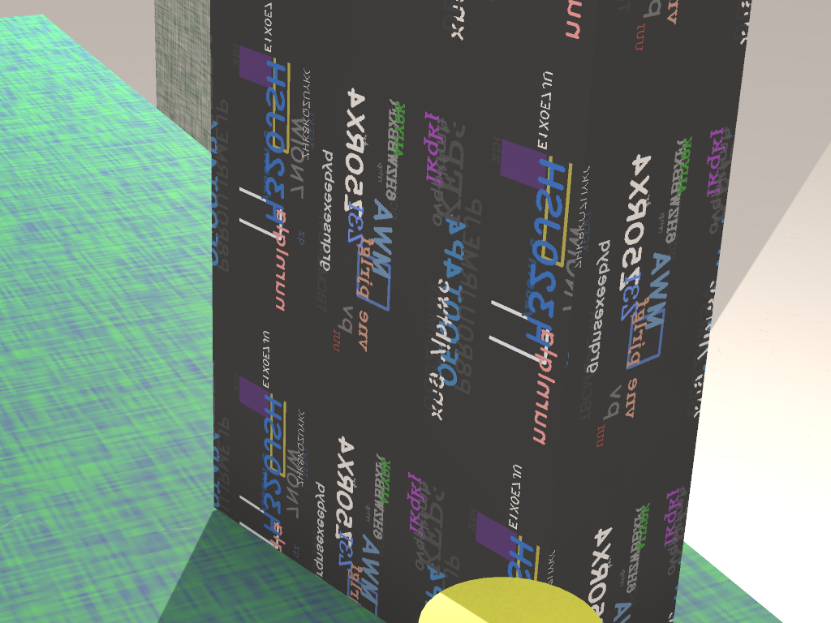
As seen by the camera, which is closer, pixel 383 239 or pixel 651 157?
pixel 651 157

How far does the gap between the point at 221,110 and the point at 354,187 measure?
62mm

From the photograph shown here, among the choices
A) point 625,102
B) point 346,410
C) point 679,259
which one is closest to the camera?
point 625,102

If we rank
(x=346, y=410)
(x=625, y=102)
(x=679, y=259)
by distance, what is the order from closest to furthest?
(x=625, y=102), (x=679, y=259), (x=346, y=410)

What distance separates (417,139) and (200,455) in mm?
201

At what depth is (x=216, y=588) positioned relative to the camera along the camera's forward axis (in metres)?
0.52

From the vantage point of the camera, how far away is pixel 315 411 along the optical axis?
50.4cm

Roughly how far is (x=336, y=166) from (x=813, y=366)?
2.22m

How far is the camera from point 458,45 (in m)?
0.42

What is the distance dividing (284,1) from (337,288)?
83mm

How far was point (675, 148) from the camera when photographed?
1.378ft

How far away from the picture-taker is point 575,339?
41.7 cm

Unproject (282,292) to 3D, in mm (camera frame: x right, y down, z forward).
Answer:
(-40, -6, 501)

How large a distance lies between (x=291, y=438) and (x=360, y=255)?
77 mm

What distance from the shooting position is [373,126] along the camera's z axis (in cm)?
45.0

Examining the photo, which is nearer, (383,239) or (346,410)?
(383,239)

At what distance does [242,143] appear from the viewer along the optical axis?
49.7 cm

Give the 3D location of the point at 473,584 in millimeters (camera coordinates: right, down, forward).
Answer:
(10, 45, 275)

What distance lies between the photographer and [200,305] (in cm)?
71.7

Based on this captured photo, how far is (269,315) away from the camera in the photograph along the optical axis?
50.9 centimetres

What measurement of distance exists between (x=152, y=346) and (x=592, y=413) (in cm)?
28.9

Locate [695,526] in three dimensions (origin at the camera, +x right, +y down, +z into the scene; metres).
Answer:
(0.360, 0.276, 2.128)

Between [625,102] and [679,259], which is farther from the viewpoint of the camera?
[679,259]
